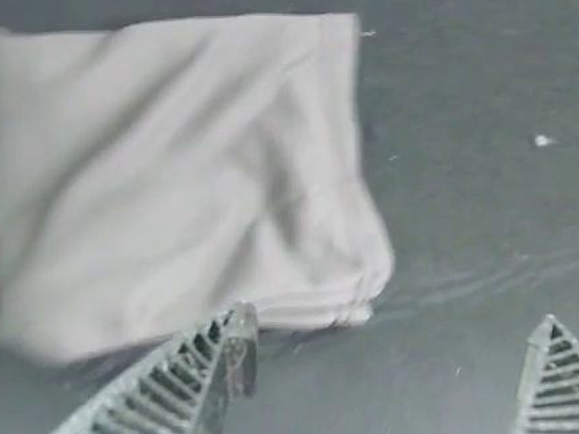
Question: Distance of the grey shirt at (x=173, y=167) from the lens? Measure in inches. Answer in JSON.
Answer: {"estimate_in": 11.5}

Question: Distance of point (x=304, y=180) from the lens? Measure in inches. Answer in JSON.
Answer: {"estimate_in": 11.8}

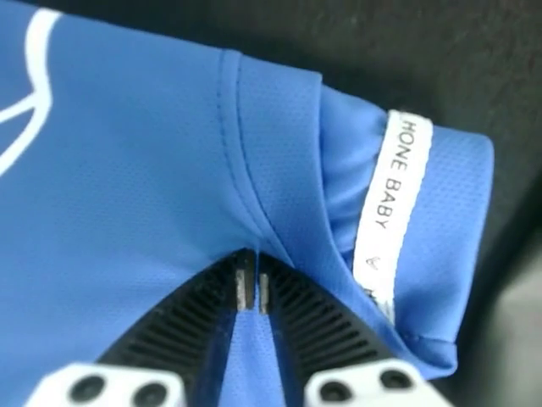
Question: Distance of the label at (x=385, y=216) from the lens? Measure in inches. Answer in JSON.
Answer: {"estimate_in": 4.5}

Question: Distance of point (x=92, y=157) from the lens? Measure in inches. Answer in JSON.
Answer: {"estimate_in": 4.7}

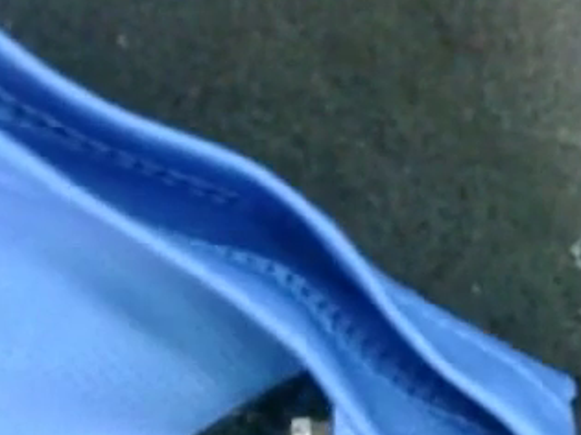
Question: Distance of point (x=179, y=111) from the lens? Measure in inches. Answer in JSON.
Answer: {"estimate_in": 5.2}

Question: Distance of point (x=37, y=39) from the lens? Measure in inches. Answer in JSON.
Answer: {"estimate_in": 5.2}

